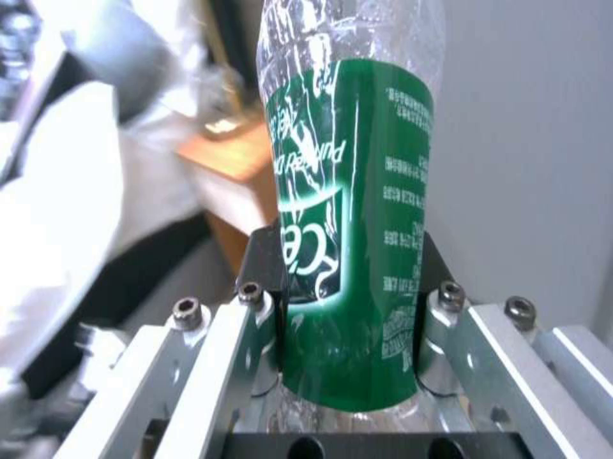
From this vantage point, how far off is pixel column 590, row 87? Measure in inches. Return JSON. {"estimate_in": 14.6}
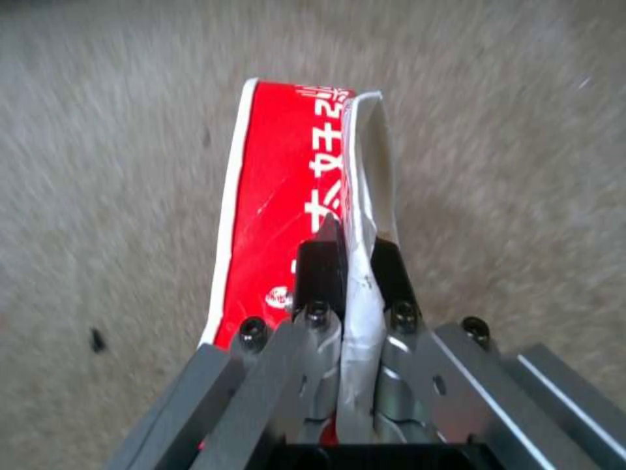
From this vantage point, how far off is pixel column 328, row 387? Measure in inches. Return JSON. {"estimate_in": 3.8}
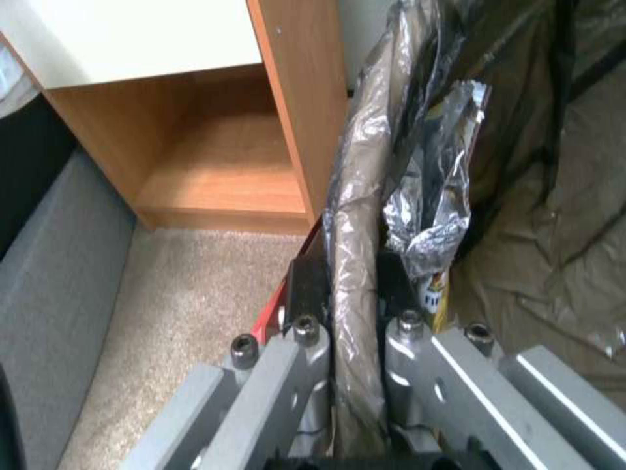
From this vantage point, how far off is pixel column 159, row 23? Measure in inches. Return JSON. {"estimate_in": 12.9}
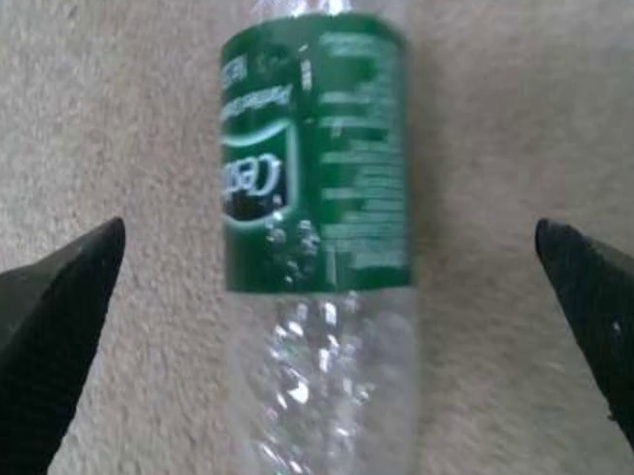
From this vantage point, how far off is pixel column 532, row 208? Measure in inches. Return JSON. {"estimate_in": 6.7}
